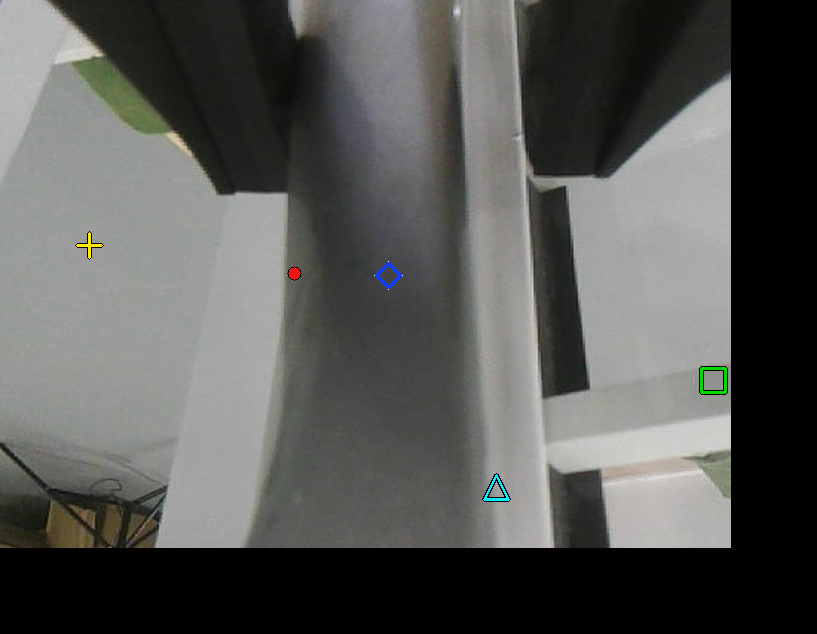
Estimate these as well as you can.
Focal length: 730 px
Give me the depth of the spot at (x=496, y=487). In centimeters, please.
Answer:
roughly 19 centimeters
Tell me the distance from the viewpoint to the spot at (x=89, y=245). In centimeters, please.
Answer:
roughly 176 centimeters
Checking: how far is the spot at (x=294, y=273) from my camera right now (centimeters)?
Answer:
roughly 10 centimeters
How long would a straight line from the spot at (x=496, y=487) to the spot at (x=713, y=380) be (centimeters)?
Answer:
roughly 7 centimeters
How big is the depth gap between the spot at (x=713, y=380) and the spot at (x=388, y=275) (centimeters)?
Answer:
roughly 11 centimeters
